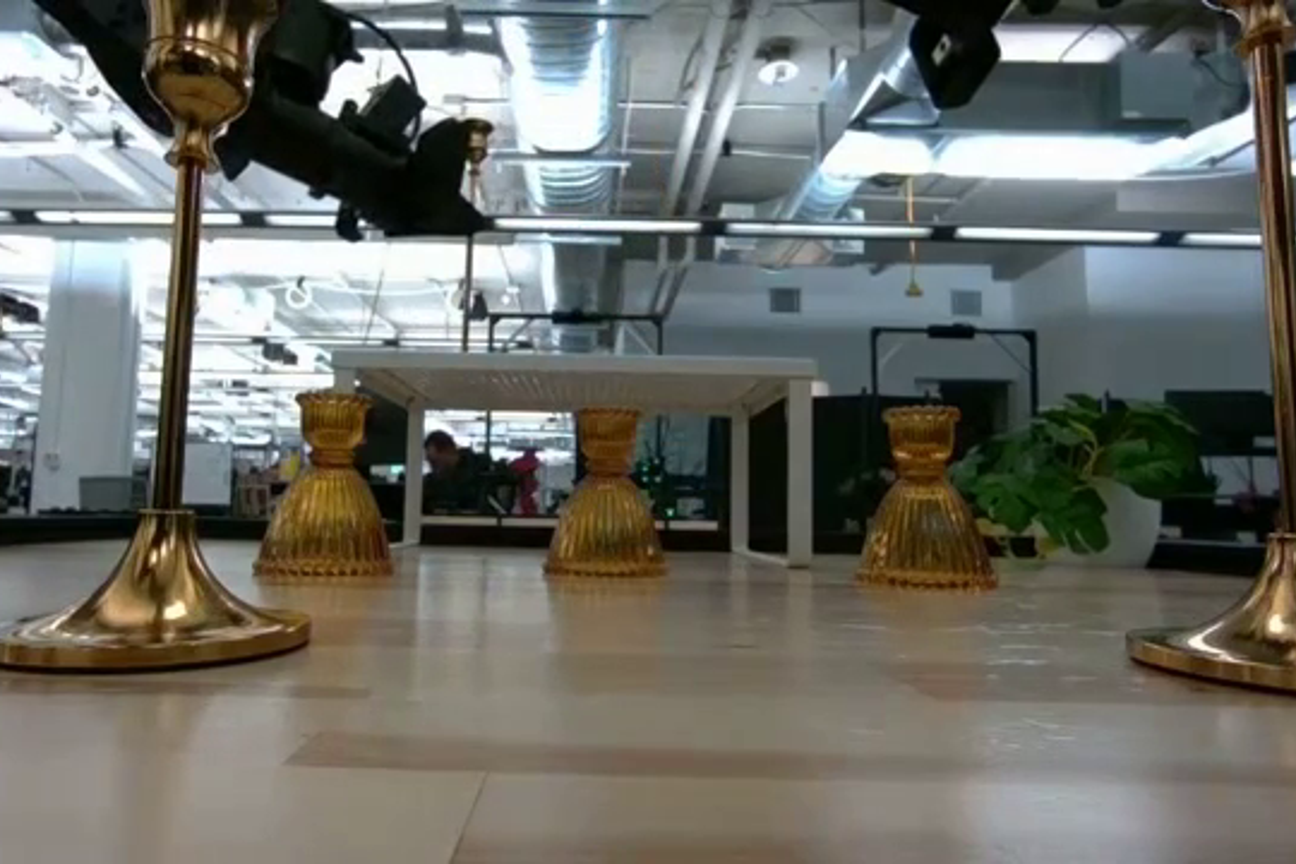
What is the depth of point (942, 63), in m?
0.48
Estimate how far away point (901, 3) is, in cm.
41.3
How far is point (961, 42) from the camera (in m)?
0.43
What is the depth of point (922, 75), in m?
0.49
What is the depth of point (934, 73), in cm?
48.0
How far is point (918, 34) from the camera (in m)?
0.49
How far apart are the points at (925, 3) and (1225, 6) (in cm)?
16.8
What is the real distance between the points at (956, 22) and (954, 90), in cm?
5.0
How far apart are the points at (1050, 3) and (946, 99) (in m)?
0.07
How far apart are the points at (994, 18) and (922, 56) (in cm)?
5.5
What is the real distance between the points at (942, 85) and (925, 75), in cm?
1.2
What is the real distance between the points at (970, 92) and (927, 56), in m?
0.04
